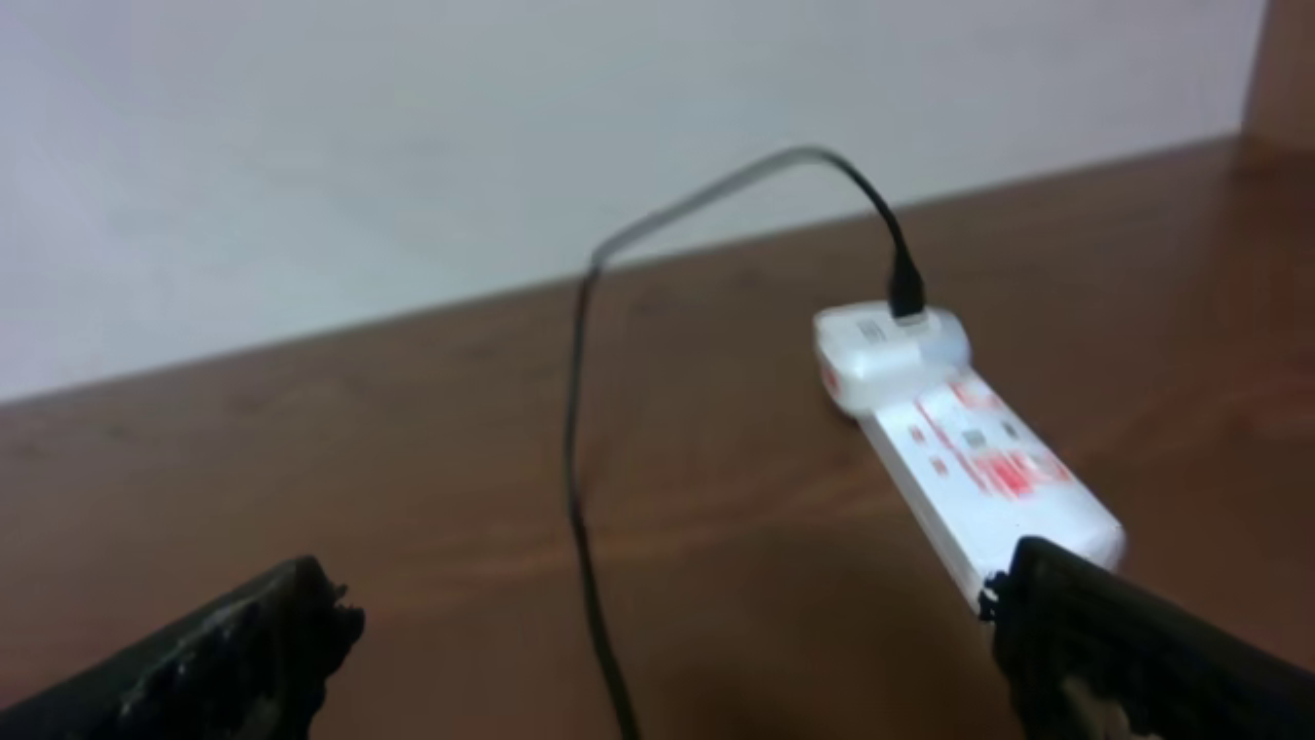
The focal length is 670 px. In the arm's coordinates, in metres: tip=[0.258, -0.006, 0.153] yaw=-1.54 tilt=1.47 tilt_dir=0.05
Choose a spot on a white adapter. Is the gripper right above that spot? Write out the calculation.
White adapter: pixel (993, 492)
Spot straight below the gripper: below the picture
Error right in the picture ≈ 0.117 m
Error up in the picture ≈ 0.148 m
Picture right, in the arm's axes = (cos(yaw), sin(yaw)) = (cos(-1.54), sin(-1.54)) = (0.031, -1.000)
Picture up, in the arm's axes = (-sin(yaw), cos(yaw)) = (1.000, 0.031)
Move = error right * picture right + error up * picture up = 0.117 * (0.031, -1.000) + 0.148 * (1.000, 0.031) = (0.152, -0.112) m
New position = tip + move = (0.258, -0.006) + (0.152, -0.112) = (0.410, -0.118) m
Length of the move = sqrt(0.152^2 + (-0.112)^2) = 0.189 m
Lined up (within 0.02 m)? 0.189 >= 0.02, so no
